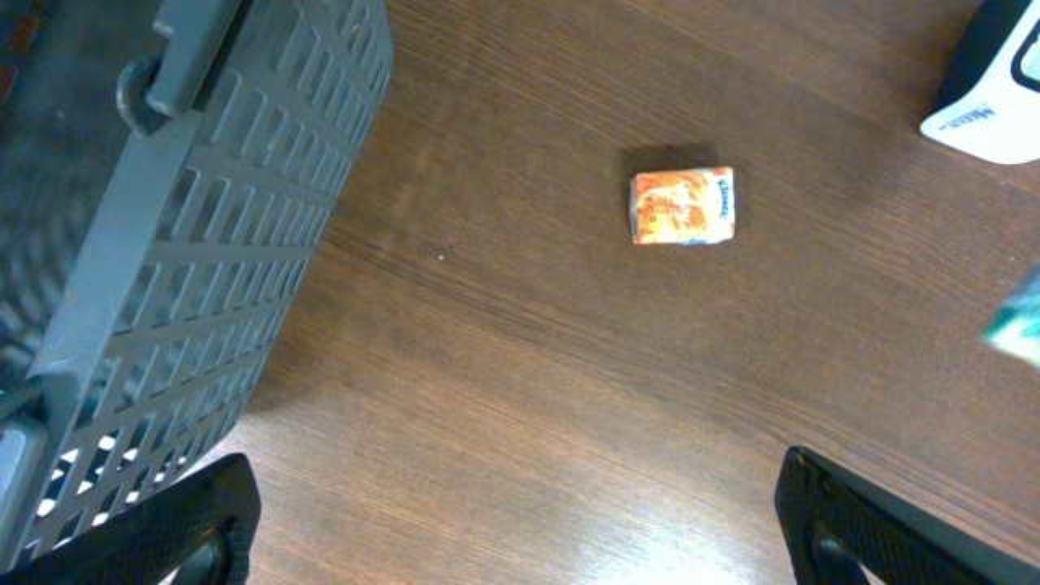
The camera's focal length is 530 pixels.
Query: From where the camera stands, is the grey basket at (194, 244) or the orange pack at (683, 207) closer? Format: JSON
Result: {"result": "grey basket"}
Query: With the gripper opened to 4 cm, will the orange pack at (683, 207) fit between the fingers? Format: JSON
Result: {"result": false}
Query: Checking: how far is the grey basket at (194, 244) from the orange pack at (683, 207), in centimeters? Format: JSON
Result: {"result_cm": 31.7}
